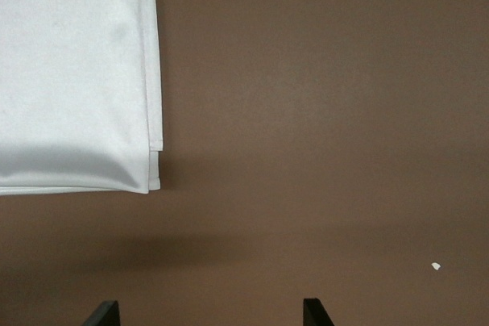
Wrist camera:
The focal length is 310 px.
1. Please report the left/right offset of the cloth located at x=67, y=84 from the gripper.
Left: 0.140 m
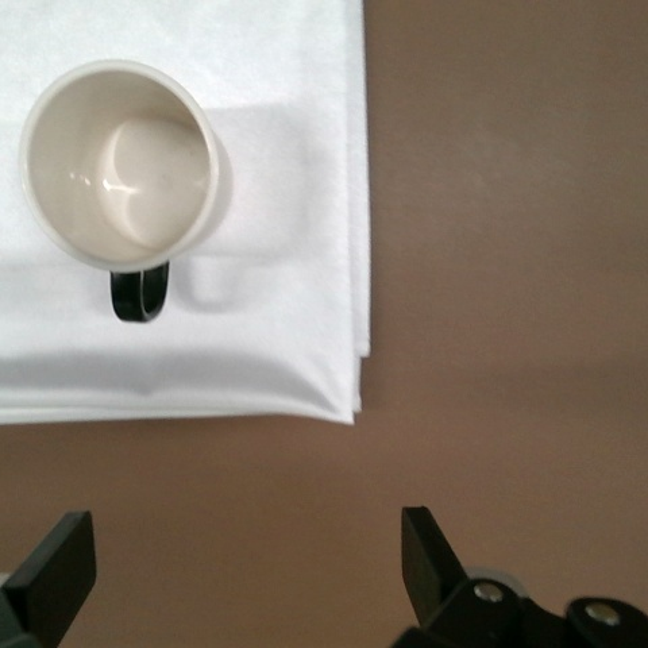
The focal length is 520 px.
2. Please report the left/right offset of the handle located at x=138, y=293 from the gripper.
Left: 0.066 m
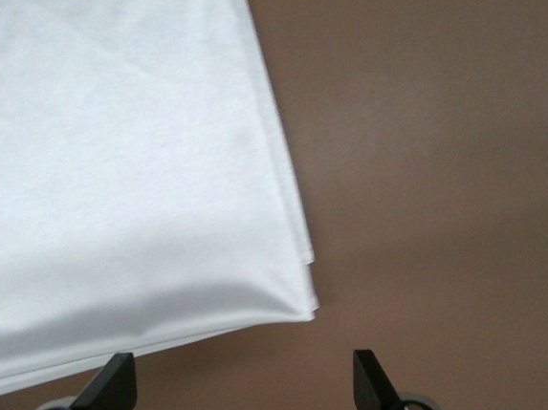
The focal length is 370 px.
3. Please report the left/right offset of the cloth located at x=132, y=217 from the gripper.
Left: 0.094 m
